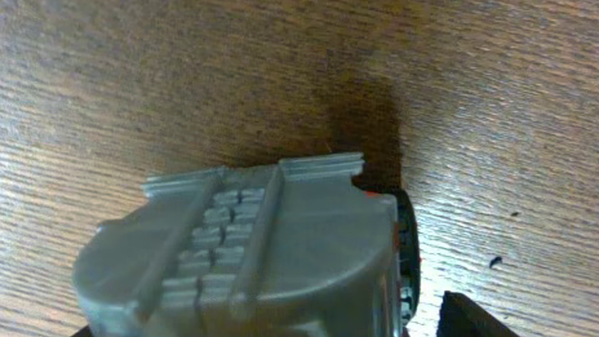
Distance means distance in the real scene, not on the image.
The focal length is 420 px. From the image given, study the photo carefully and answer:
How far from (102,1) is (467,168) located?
0.327 ft

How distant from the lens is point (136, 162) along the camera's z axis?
11.4 centimetres

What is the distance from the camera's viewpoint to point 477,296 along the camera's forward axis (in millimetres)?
123

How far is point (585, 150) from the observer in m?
0.105

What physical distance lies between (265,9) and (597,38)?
74 mm

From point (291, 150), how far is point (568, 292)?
8.8cm

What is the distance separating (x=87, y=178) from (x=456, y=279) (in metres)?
0.109

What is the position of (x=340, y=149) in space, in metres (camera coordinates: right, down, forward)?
(0.010, -0.005, 0.109)

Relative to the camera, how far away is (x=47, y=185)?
0.119 m

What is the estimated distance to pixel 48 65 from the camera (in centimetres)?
10.6

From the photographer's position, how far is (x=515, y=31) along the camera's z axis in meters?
0.095

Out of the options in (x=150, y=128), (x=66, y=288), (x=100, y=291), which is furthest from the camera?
(x=66, y=288)

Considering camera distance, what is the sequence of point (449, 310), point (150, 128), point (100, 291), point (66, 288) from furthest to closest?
point (66, 288), point (150, 128), point (449, 310), point (100, 291)

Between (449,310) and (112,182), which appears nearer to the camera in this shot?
(449,310)

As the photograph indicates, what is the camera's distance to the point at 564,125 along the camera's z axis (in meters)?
0.103

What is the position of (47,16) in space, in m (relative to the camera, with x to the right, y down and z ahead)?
(-0.063, -0.038, 0.101)

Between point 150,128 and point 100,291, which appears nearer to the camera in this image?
point 100,291

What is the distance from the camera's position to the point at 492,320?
0.081 m

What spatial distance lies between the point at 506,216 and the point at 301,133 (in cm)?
5.8

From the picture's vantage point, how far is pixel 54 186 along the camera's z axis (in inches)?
4.69

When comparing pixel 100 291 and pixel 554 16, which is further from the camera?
pixel 554 16

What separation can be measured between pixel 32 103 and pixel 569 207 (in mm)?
145

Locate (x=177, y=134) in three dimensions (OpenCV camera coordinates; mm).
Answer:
(-33, -9, 110)
